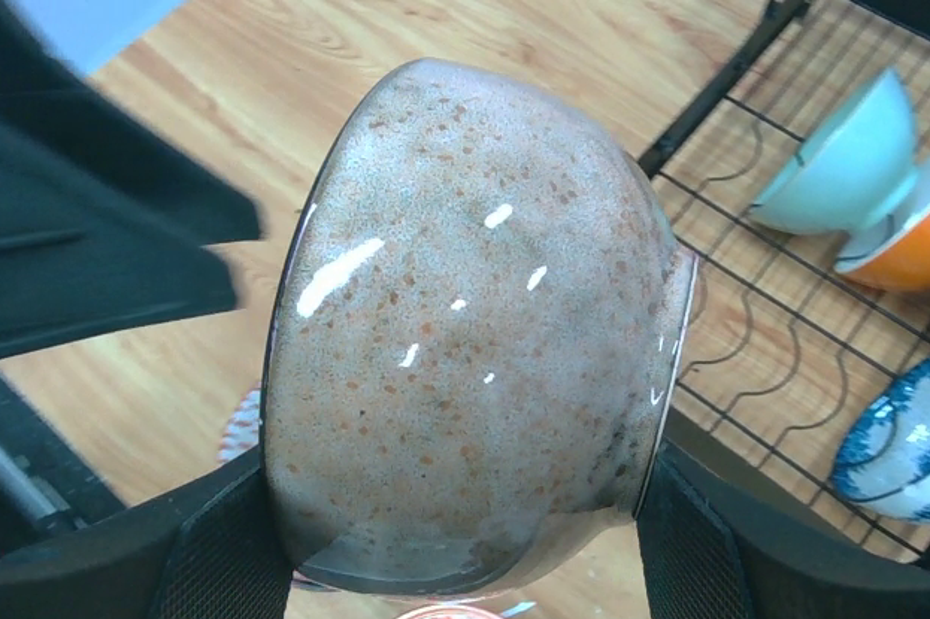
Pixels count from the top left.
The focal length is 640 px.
From the image, the width of the speckled brown-grey bowl is estimated at 7.0 cm.
Of the speckled brown-grey bowl and the rack, the one nearer the lens is the speckled brown-grey bowl.
